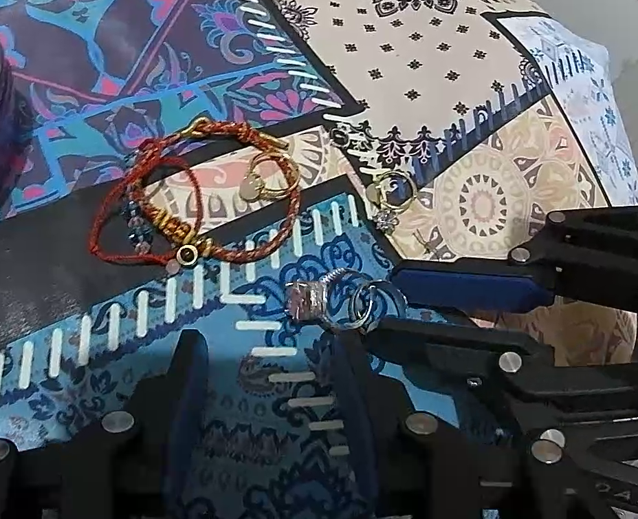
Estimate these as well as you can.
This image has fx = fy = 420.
* **the spot at [105, 158] depth estimate:** 5.4 inches
* **the spot at [570, 228] depth estimate:** 5.6 inches
* **the spot at [447, 436] depth estimate:** 2.9 inches
* **the spot at [37, 34] depth estimate:** 5.4 inches
* **the spot at [337, 356] depth estimate:** 4.4 inches
* **the spot at [438, 407] depth estimate:** 5.3 inches
* **the spot at [227, 210] depth:** 5.8 inches
